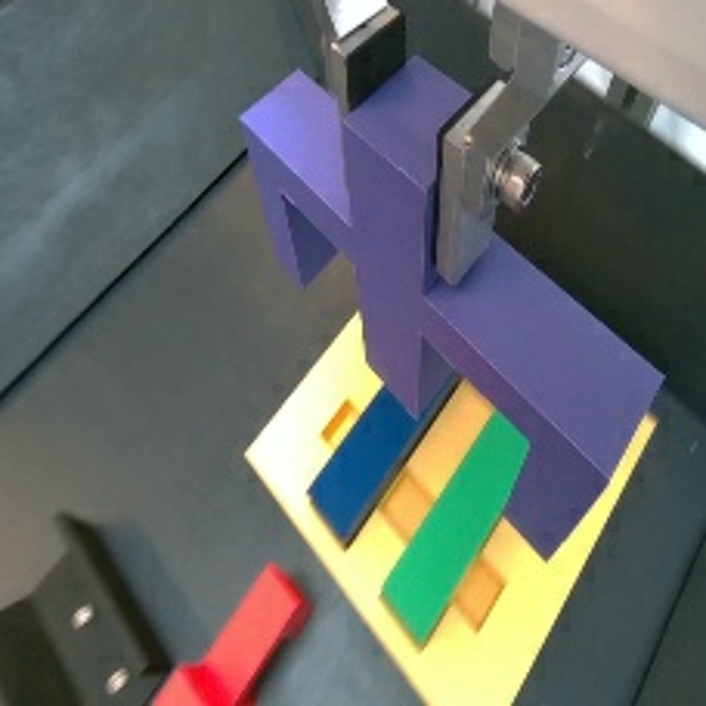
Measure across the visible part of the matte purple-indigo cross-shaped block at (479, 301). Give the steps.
True size ~ 15.4 cm
Endpoints: (288, 80), (617, 459)
Size in pixels = sqrt((617 - 288)**2 + (459 - 80)**2) = 502 px
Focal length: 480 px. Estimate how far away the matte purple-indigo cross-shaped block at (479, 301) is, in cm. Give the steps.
Distance from the camera = focal length * true size / size in pixels = 480 * 15.4 / 502 = 14.7 cm
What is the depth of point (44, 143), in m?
0.46
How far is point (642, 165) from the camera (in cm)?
37.7
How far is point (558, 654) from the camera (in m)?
0.37
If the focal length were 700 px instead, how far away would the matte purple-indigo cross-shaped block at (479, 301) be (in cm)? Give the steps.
Distance from the camera = focal length * true size / size in pixels = 700 * 15.4 / 502 = 21.5 cm
